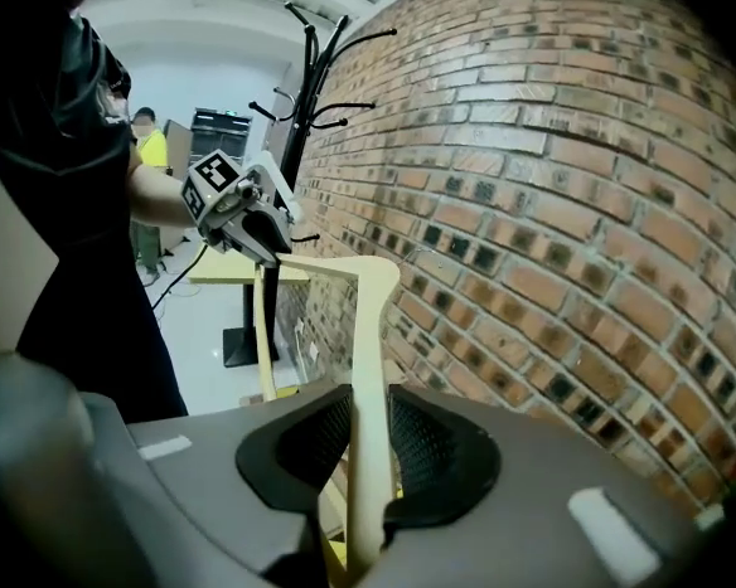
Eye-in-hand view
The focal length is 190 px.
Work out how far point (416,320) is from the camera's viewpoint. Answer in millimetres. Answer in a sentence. Relative to the camera, point (416,320) sits at a depth of 473 millimetres.
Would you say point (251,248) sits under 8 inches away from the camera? no
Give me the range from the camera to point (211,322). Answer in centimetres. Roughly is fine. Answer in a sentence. Point (211,322) is at a depth of 141 centimetres.
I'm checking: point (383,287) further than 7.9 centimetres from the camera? yes
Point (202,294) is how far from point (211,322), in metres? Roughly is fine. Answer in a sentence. The direct distance between point (211,322) and point (202,294) works out to 0.51 metres.
